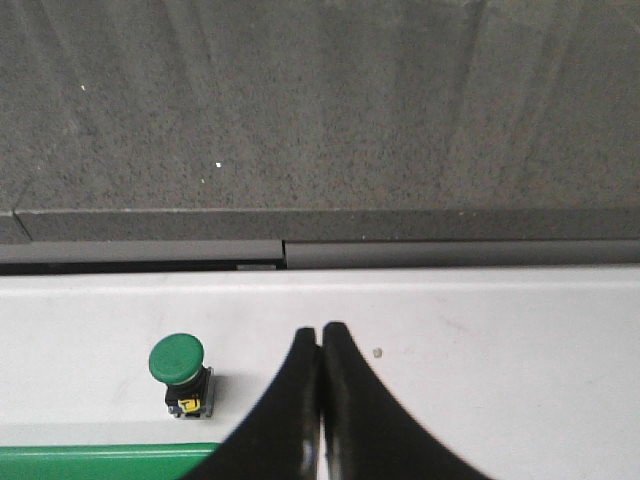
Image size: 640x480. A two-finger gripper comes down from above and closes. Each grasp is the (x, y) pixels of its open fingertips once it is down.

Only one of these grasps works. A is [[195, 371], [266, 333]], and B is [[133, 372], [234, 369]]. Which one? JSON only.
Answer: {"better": "B", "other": "finger_hits_object"}

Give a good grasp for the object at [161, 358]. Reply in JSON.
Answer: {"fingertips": [[144, 397], [222, 357]]}

